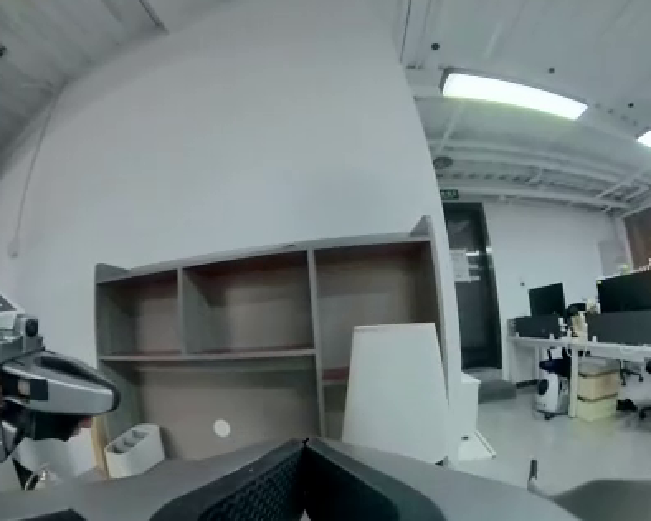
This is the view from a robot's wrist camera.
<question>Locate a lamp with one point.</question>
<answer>(402,392)</answer>
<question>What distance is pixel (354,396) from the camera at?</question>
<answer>29.6 cm</answer>
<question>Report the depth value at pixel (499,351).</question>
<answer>289.6 cm</answer>
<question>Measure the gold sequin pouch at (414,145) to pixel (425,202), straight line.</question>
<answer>I can't see the gold sequin pouch here.</answer>
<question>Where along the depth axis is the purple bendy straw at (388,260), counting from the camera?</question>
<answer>I can't spot any purple bendy straw.</answer>
